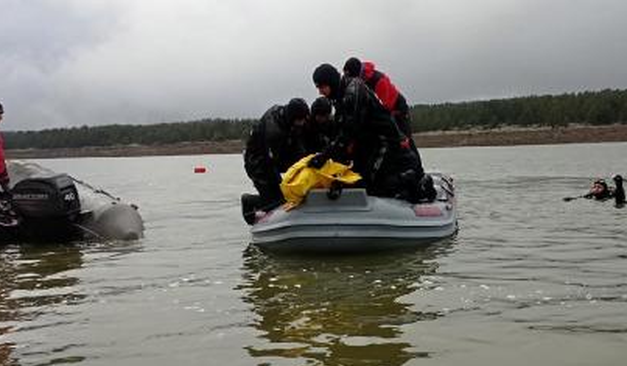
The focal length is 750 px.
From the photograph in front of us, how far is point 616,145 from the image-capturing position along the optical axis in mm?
65975

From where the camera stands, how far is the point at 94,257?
10.1 metres

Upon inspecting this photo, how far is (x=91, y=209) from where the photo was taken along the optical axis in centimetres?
1214

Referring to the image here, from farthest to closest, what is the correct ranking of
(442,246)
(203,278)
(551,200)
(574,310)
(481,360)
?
1. (551,200)
2. (442,246)
3. (203,278)
4. (574,310)
5. (481,360)

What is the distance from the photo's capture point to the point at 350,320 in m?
5.79

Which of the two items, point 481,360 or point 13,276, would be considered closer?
point 481,360

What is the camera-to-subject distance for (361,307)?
6243mm

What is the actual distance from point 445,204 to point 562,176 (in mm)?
16822

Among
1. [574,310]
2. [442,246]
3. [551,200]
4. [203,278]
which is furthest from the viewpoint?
[551,200]

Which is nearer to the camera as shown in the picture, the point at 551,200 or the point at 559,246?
the point at 559,246

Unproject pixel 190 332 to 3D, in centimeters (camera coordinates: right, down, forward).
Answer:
(-91, 111, 563)

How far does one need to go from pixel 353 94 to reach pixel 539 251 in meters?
2.96

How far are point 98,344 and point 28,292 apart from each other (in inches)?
105

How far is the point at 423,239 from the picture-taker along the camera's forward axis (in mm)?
9805

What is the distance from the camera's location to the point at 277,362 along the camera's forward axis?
474cm

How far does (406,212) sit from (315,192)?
127cm

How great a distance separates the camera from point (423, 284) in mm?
7236

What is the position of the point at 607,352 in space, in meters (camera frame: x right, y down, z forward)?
(1.82, 1.05, 4.64)

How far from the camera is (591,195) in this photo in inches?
624

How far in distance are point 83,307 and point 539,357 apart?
13.3 ft

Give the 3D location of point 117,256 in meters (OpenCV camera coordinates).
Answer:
(-2.62, 0.98, 10.20)

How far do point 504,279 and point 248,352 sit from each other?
10.7ft

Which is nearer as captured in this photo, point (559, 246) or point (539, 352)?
point (539, 352)
